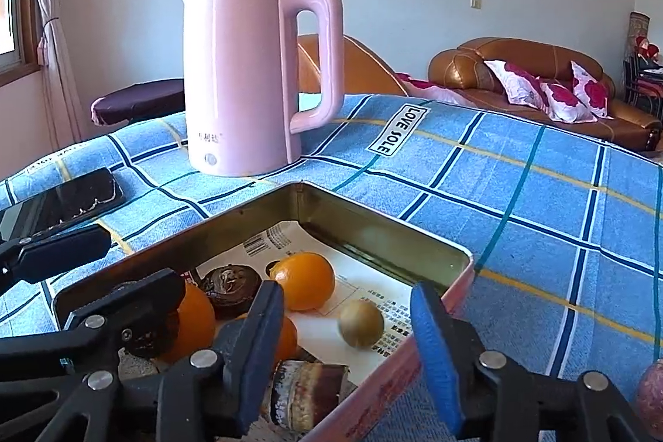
<question>Direction check: does moving the small tan round fruit at <361, 323> to the blue checked cloth at <608, 267> mean going left or right in the image?
A: left
B: right</question>
<answer>B</answer>
<question>In this image, would the small tan round fruit at <361, 323> be right or left of the dark wrinkled fruit at <231, 285>?
A: left
B: right</question>
<answer>B</answer>
<question>Is a gripper opening of 60 millimeters wide enough to fit around the small tan round fruit at <361, 323>?
A: No
B: Yes</question>
<answer>B</answer>
